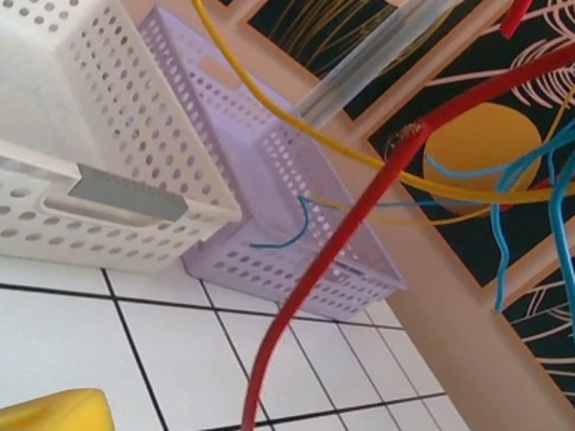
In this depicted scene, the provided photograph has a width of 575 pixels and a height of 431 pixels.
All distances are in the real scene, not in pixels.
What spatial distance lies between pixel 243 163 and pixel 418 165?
0.301 meters

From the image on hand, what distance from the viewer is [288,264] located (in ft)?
1.658

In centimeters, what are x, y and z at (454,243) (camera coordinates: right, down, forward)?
(24.5, 4.1, 84.5)

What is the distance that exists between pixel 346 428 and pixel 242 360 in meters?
0.118

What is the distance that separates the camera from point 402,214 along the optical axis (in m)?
0.897

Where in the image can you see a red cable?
(303, 289)

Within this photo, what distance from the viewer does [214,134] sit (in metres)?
0.498

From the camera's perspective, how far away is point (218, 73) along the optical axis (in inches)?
28.53

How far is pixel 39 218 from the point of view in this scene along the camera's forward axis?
326 mm

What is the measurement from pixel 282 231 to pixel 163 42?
10.26 inches

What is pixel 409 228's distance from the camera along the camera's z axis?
88.6 cm

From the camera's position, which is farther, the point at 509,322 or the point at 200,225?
the point at 509,322

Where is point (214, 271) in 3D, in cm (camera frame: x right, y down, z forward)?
(-5.8, 4.5, 48.3)

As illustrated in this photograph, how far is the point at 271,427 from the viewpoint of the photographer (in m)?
0.422

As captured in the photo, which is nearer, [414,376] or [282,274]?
[282,274]

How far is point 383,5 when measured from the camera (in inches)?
35.62

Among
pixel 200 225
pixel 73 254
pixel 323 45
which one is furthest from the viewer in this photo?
pixel 323 45

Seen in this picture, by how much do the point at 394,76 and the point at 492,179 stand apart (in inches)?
9.78
